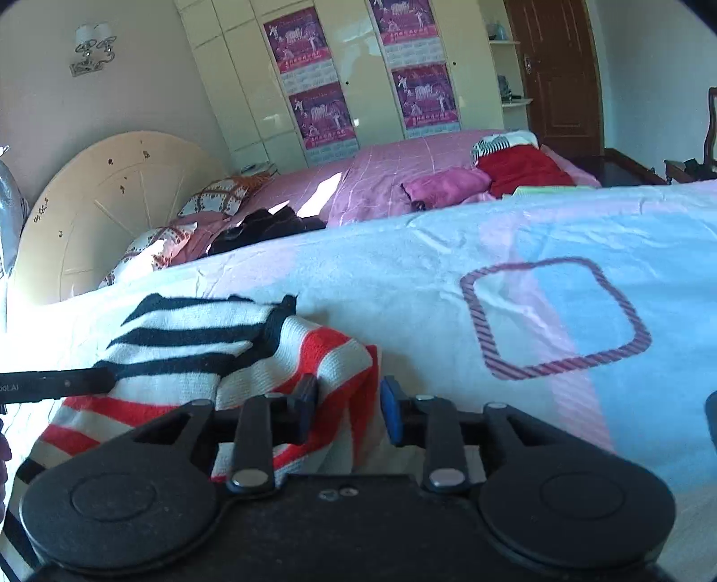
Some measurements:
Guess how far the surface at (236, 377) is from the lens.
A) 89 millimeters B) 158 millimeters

B) 158 millimeters

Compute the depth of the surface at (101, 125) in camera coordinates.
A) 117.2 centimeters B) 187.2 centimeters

A) 117.2 centimeters

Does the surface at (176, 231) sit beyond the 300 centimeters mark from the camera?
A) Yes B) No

B) No

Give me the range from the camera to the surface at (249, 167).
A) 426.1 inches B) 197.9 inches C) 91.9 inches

C) 91.9 inches

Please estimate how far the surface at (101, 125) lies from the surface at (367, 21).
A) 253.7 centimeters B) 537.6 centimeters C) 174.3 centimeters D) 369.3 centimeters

C) 174.3 centimeters

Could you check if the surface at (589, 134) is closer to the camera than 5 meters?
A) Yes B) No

A) Yes

